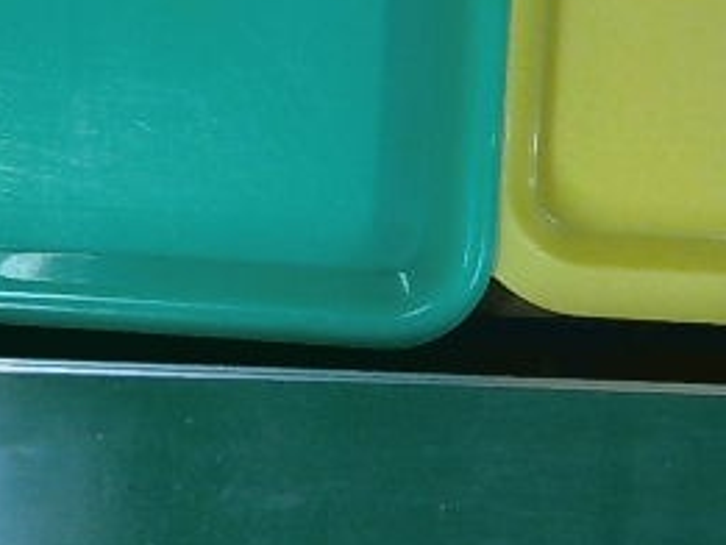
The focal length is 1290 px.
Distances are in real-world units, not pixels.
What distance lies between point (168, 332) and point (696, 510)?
0.494ft

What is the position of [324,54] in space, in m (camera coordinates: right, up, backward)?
(-0.011, 0.064, -0.382)

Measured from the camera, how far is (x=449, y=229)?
1.182 ft

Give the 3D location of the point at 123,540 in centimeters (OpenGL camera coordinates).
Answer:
(-6.0, -6.8, -32.9)

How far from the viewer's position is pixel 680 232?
38.4cm

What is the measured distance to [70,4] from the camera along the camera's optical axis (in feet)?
1.265

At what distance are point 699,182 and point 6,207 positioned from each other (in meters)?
0.206

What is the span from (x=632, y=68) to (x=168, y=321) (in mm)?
155

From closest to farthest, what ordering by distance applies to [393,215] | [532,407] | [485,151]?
1. [532,407]
2. [485,151]
3. [393,215]

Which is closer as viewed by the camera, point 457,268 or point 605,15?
point 457,268

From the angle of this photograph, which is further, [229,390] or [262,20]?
[262,20]

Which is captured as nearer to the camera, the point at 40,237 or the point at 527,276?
the point at 527,276

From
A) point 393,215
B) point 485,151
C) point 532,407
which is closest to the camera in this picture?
point 532,407

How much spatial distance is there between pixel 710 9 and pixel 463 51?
80mm

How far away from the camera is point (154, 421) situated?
32.7 cm

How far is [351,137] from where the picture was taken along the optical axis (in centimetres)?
38.2

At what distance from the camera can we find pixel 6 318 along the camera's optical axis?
1.198 ft

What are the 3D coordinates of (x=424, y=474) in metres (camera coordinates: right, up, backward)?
(0.015, -0.051, -0.324)

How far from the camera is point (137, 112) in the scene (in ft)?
1.266

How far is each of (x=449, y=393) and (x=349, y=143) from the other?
3.72 inches

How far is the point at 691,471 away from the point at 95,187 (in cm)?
19.0

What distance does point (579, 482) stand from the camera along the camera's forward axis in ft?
1.059

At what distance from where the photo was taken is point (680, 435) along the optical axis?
0.321m
